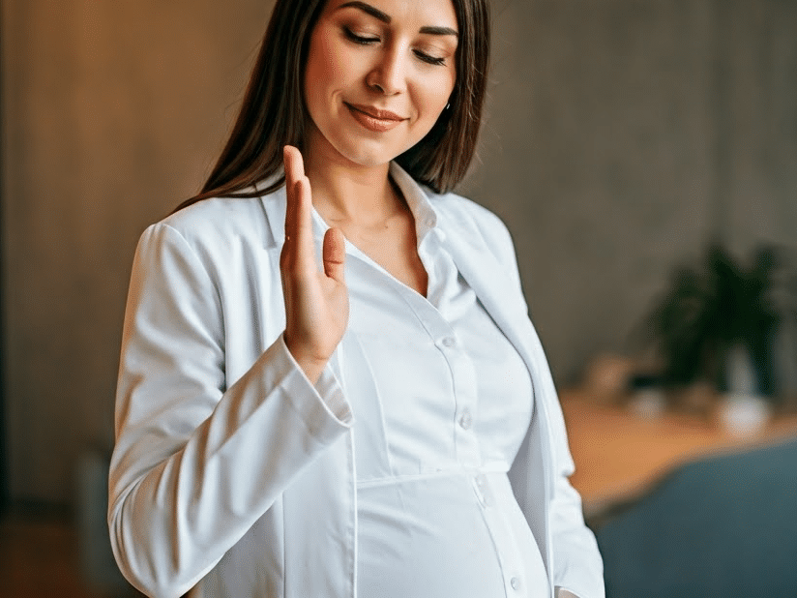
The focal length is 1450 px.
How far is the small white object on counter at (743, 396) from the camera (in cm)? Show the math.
Edges: (727, 351), (759, 432)
Actual size ≈ 24.2 cm
Size in the image = √((759 − 727)² + (432 − 351)²) = 87 px
Distance from the camera = focal length × actual size ÷ size in the image = 1450 × 24.2 ÷ 87 = 403.3 cm
